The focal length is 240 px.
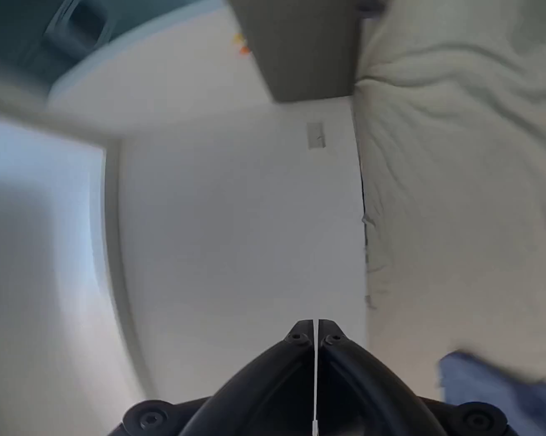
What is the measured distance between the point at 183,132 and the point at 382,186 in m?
1.350

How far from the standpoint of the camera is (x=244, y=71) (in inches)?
46.22

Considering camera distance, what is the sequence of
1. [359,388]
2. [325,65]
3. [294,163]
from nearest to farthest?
1. [359,388]
2. [325,65]
3. [294,163]

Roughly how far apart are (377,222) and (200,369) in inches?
67.07

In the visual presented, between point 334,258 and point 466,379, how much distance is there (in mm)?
1120

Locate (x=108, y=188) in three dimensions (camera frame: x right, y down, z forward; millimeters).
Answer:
(-1327, -227, 1615)

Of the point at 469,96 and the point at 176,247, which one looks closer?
the point at 469,96

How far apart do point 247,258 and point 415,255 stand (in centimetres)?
108.2

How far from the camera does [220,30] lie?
32.05 inches

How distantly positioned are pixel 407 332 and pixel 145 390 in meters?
2.250

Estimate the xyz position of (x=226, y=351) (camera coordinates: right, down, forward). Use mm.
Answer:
(-368, 958, 1538)

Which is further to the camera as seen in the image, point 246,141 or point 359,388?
point 246,141

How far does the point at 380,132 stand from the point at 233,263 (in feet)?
3.767

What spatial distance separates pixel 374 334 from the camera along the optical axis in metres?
1.068

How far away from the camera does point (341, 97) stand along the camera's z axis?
1.330 meters

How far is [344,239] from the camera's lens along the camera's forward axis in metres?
1.363

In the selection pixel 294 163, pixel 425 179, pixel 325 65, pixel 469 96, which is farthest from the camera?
pixel 294 163

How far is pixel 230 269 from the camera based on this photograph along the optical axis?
1.503 meters

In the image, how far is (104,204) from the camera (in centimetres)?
158.3

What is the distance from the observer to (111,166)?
1659 millimetres

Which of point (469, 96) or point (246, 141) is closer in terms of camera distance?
point (469, 96)

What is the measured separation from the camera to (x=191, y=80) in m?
1.188

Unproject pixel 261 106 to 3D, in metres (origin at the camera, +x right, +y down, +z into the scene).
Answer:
(-0.093, -0.720, 1.427)
